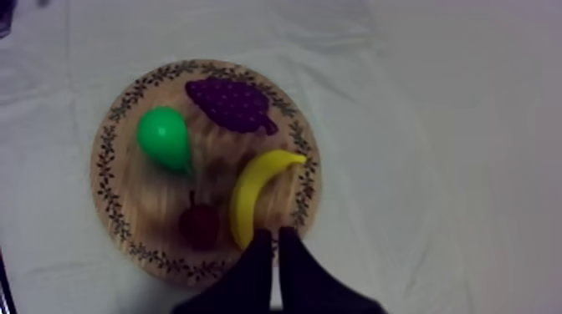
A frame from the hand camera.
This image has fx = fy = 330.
**Question:** The spot at column 149, row 260 — depth? Tell me briefly.
**Answer:** Somewhere near 0.349m.

**Question:** The spot at column 22, row 208 — depth? Tell me briefly.
**Answer:** Somewhere near 0.312m.

**Question:** The spot at column 298, row 101 — depth? Tell me briefly.
**Answer:** Somewhere near 0.467m.

**Question:** The spot at column 303, row 183 — depth? Tell me briefly.
**Answer:** Somewhere near 0.430m.

**Question:** The spot at column 453, row 139 — depth? Tell me briefly.
**Answer:** Somewhere near 0.527m.

